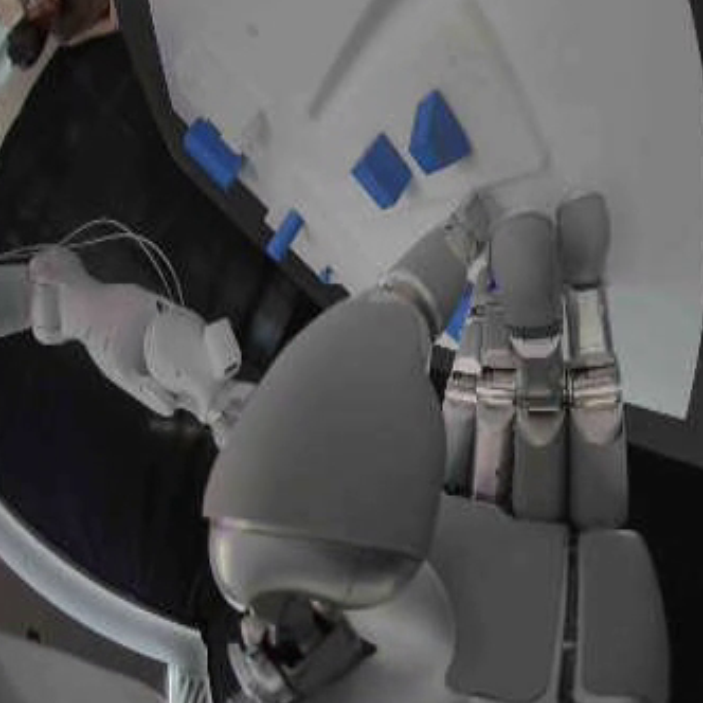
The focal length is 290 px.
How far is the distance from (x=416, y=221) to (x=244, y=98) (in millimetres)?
131

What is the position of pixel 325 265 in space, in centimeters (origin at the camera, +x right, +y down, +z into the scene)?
(-3.1, -7.5, 31.9)

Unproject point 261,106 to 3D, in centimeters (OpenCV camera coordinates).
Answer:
(-6.3, -12.2, 15.8)

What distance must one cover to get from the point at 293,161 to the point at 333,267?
12.4 centimetres

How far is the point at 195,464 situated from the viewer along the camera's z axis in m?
1.367

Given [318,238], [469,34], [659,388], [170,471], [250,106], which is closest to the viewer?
[469,34]

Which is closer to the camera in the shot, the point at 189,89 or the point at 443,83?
the point at 443,83

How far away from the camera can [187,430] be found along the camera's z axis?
51.95 inches

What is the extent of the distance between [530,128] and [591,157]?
22 mm

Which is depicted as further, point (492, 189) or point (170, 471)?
point (170, 471)

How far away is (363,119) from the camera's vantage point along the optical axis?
0.364 feet

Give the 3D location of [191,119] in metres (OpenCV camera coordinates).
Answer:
(-0.178, -0.187, 0.250)

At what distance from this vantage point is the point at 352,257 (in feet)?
0.823

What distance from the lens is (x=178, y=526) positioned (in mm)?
1372

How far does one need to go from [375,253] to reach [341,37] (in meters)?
0.145

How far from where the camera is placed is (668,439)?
0.133m

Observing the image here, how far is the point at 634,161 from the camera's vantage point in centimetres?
4.9

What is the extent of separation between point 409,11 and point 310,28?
44 mm

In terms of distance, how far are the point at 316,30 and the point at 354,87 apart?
0.025 metres

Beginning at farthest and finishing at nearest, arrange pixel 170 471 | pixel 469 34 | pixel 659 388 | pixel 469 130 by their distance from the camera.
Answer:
1. pixel 170 471
2. pixel 659 388
3. pixel 469 130
4. pixel 469 34

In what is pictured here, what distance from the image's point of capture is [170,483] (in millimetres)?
1321

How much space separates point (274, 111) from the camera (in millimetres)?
153
